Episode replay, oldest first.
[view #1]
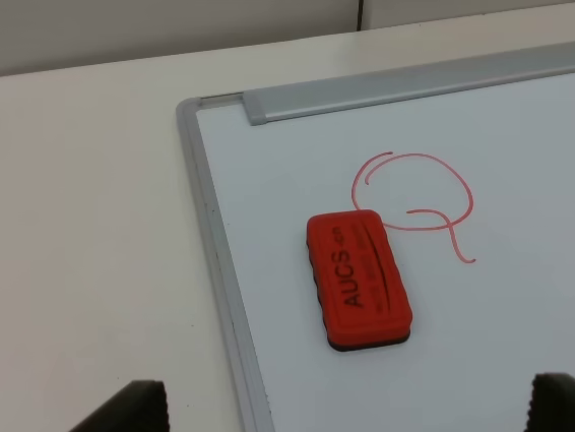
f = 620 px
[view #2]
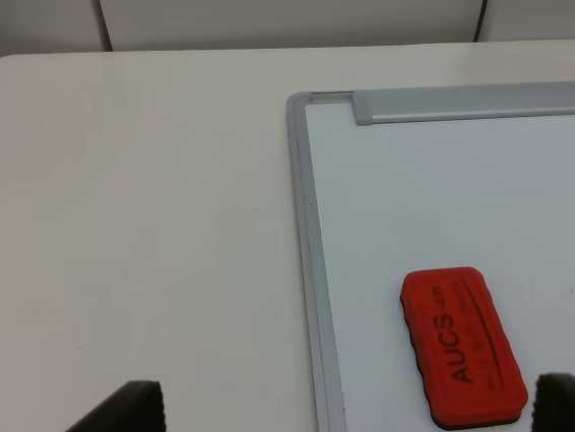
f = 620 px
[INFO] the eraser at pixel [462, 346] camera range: 39.8 centimeters
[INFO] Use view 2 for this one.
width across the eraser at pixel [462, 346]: 5.9 centimeters
